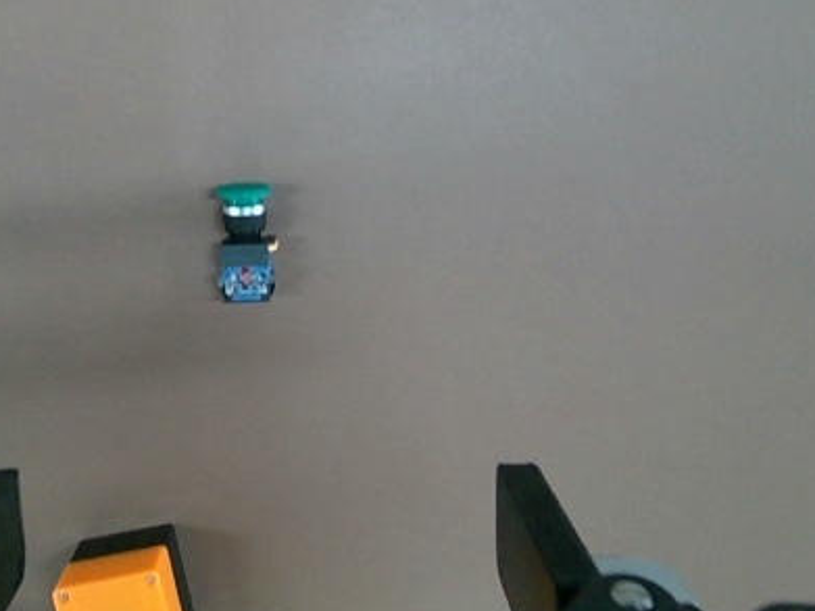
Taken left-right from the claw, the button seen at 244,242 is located 3.1 cm to the left.
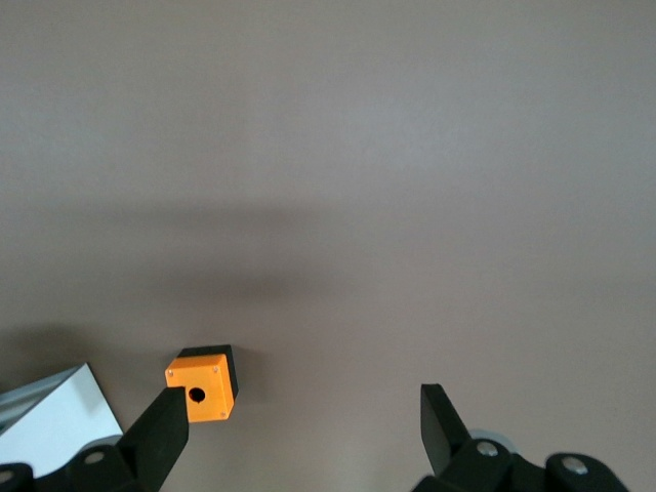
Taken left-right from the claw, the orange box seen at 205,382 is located 14.7 cm to the left.
